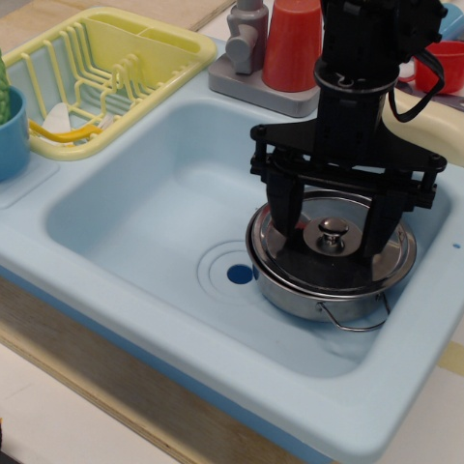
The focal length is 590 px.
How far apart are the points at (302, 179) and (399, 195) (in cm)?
5.4
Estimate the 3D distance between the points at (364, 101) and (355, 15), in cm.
4.2
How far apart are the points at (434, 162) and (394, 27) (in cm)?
8.0
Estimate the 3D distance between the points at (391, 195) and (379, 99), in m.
0.055
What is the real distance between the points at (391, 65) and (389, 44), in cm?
1.3
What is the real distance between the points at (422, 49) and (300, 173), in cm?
9.1
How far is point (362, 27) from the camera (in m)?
0.254
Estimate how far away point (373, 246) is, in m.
0.336
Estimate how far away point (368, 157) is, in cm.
30.1
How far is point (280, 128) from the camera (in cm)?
32.6
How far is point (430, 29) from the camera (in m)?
0.266
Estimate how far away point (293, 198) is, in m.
0.337
